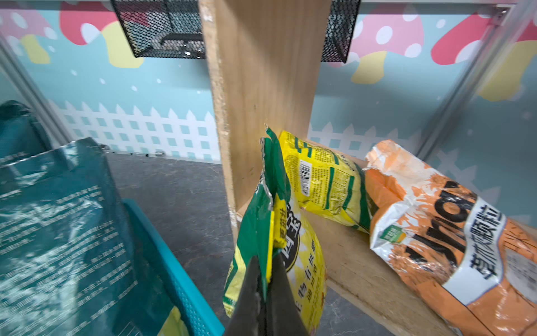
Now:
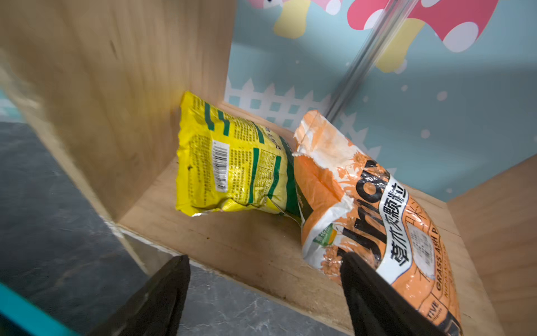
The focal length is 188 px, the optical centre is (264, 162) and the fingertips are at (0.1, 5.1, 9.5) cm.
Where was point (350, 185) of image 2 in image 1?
[427, 203]
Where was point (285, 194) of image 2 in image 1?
[358, 208]
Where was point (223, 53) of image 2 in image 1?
[308, 104]
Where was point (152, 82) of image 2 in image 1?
[267, 125]
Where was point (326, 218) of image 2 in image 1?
[390, 214]
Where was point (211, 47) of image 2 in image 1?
[300, 101]
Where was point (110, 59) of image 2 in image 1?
[253, 113]
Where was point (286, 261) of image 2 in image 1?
[360, 267]
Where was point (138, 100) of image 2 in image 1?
[259, 134]
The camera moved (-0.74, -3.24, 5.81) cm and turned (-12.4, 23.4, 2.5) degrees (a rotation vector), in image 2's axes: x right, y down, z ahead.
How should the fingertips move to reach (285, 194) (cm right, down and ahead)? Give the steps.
Same point in image 1: (358, 208)
Lens distortion: small
Without the rotation = (358, 208) rotated by (12.4, -23.4, -2.5) degrees = (274, 161)
Shift in y = 161 - 194 = -33 px
Pixels from centre = 161 - 162 = -1 px
Depth = (focal length * move down - pixels from centre * move ahead) / shift = (188 * (-3.24) - (-1) * 5.81) / (-33) = (-609.12 - (-5.81)) / (-33) = -603.31 / (-33) = 18.3 cm
Right of the camera ~ 2.0 cm
Down from the camera ~ 2.8 cm
From the fingertips = (right, down, depth) - fingertips = (2.0, 2.8, 18.3) - (0.1, 5.1, 9.5) = (1.9, -2.3, 8.8) cm
Between the fingers? no
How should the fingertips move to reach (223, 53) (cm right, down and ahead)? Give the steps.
Same point in image 1: (308, 104)
Lens distortion: small
Without the rotation = (308, 104) rotated by (12.4, -23.4, -2.5) degrees = (226, 55)
Shift in x = 226 - 223 = 3 px, too small to triangulate
Depth ~ 21.4 cm
Right of the camera ~ -4.7 cm
Down from the camera ~ -11.6 cm
From the fingertips = (right, down, depth) - fingertips = (-4.7, -11.6, 21.4) - (0.1, 5.1, 9.5) = (-4.8, -16.7, 11.9) cm
Between the fingers? no
